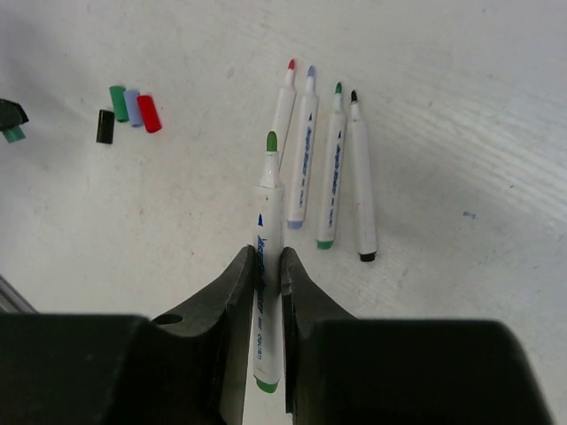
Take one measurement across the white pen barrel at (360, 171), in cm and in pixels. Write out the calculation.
True size ~ 9.1 cm
Edge pixels: (356, 121), (368, 260)
Apparent size = sqrt((368 - 356)**2 + (260 - 121)**2) = 140 px
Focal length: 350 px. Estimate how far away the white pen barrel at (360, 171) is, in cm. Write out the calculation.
Distance = focal length * true size / apparent size = 350 * 9.1 / 140 = 22.8 cm
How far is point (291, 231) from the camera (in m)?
0.262
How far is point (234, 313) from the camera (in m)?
0.082
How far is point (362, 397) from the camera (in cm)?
3.0
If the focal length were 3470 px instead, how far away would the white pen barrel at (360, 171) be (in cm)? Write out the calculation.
Distance = focal length * true size / apparent size = 3470 * 9.1 / 140 = 225.6 cm
